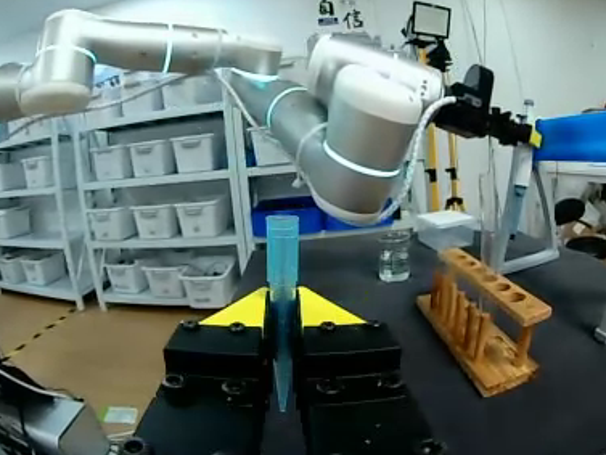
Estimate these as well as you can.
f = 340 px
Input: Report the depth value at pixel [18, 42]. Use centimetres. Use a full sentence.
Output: Looking through the camera, pixel [18, 42] is about 223.8 cm away.
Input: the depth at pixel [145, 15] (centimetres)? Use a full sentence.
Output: Looking through the camera, pixel [145, 15] is about 225.7 cm away.
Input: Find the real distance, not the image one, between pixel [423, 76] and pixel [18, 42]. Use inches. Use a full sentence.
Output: The Euclidean distance from pixel [423, 76] to pixel [18, 42] measures 159.0 in.
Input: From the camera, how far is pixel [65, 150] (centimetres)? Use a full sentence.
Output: The distance between the lens and pixel [65, 150] is 220.1 cm.
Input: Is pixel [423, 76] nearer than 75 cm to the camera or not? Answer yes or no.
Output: yes
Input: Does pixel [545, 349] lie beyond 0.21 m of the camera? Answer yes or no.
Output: yes
